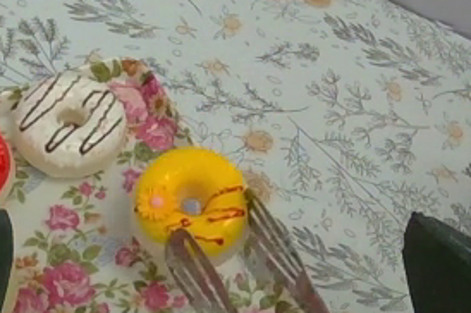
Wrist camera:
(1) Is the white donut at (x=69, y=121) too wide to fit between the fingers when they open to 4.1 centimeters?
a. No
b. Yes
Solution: b. Yes
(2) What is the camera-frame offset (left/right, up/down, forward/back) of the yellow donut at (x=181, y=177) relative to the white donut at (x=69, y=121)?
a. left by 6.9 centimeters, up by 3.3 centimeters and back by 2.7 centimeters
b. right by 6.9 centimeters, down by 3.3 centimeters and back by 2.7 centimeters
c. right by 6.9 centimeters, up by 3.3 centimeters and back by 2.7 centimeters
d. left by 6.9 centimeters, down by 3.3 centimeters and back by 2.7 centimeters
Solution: b. right by 6.9 centimeters, down by 3.3 centimeters and back by 2.7 centimeters
